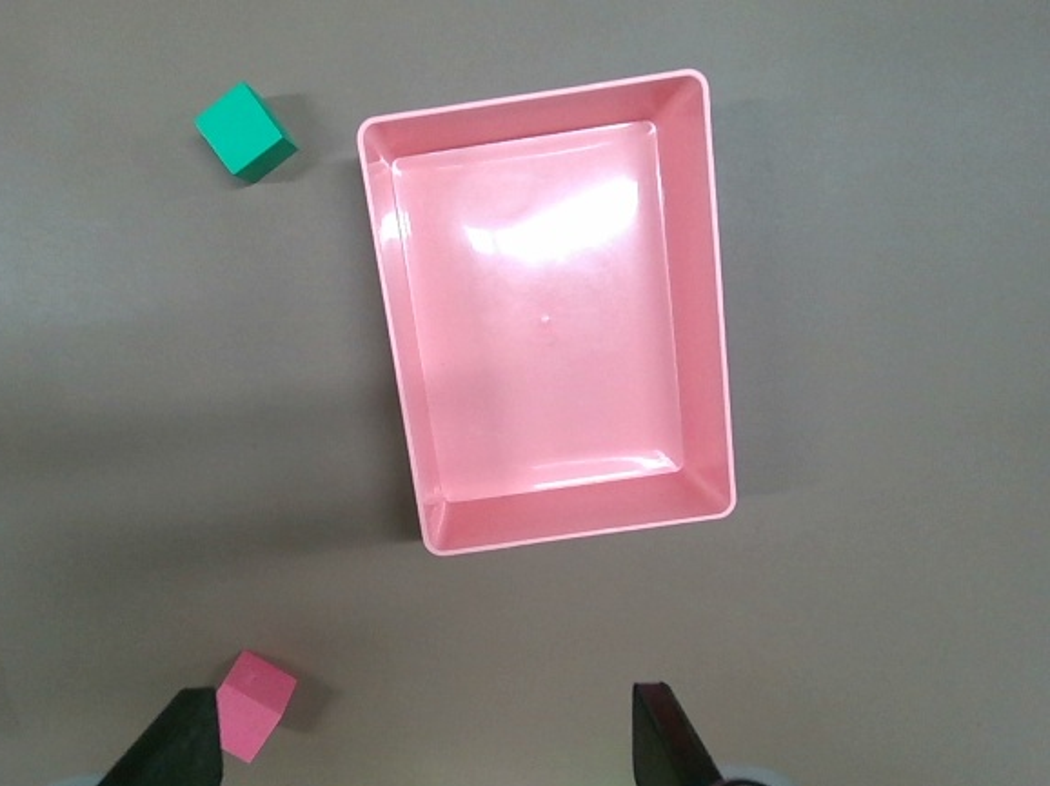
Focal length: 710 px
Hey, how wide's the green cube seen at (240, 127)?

approx. 5.1cm

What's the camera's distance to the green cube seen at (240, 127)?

approx. 52.7cm

